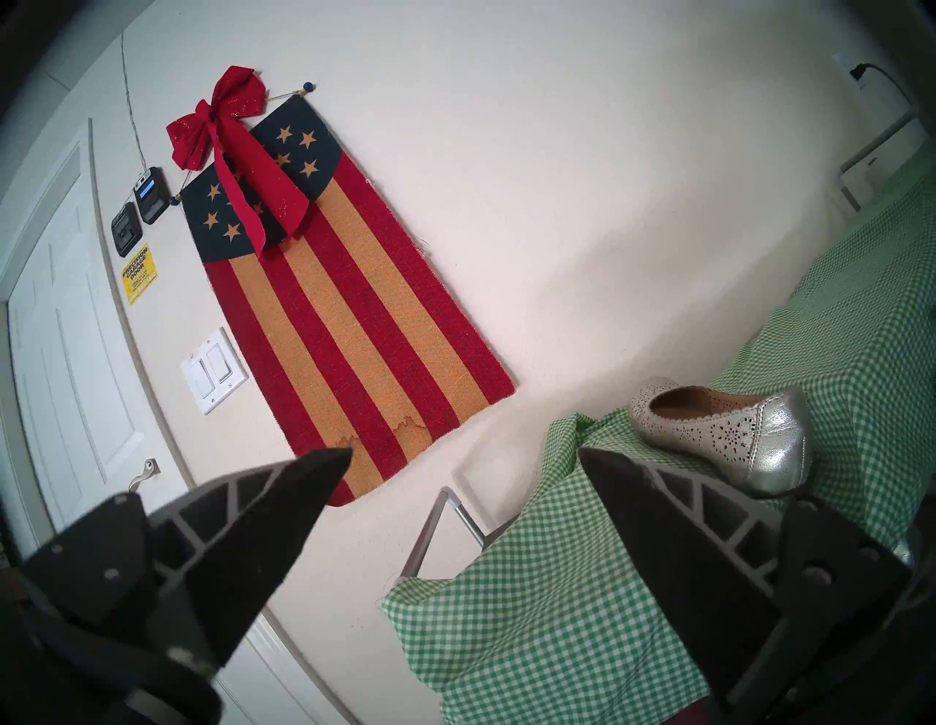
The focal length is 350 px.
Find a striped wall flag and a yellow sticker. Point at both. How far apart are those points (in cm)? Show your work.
Striped wall flag: pixel (365, 358), depth: about 54.8 cm
Yellow sticker: pixel (138, 273), depth: about 64.1 cm
Offset across the image: about 57.3 cm
Depth offset = 64.1 - 54.8 = 9.3 cm
Distance = sqrt(offset across the image^2 + depth offset^2) = sqrt(57.3^2 + 9.3^2) = 58.0 cm
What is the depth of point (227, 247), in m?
0.60
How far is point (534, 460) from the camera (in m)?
0.51
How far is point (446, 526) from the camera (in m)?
0.51
